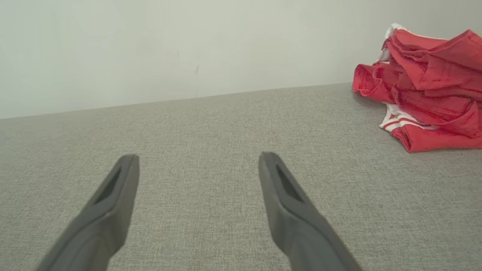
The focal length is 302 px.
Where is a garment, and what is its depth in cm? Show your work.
Position in the image: (480, 95)
Edge pixels: (477, 35), (477, 148)
Span in pixels = 148 - 35 = 113 px
True span: about 9.6 cm
Distance = focal length * true span / span in pixels = 302 * 9.6 / 113 = 25.7 cm
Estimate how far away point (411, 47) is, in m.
0.320
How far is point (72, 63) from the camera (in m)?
0.655
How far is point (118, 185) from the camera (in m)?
0.094
